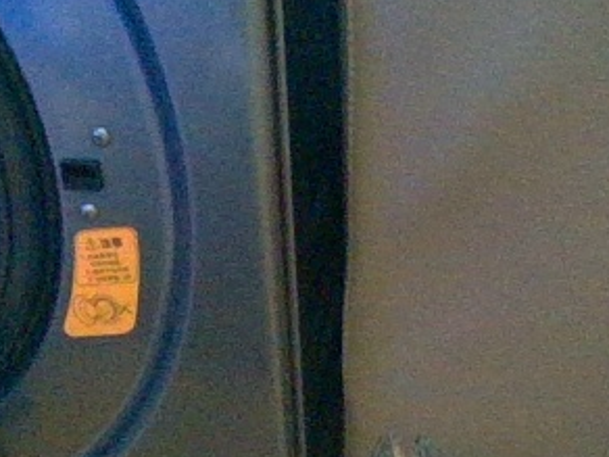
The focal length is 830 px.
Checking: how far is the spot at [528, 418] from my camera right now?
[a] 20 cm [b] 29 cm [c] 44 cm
[c]
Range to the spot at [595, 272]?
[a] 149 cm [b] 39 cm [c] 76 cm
[b]
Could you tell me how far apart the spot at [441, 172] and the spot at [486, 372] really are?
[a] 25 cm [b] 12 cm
[b]
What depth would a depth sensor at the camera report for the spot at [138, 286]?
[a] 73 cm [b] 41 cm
[b]
